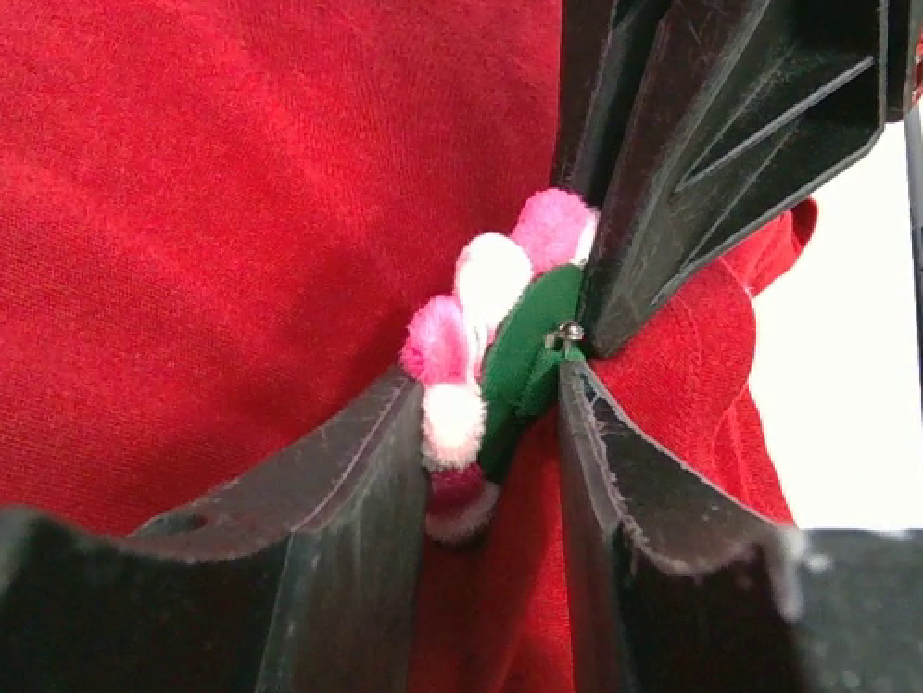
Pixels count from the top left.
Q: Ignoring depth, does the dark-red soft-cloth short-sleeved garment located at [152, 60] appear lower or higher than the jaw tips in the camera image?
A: Higher
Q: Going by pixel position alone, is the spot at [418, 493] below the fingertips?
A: Yes
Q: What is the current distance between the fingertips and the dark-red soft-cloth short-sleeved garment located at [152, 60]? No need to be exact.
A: Approximately 3 in
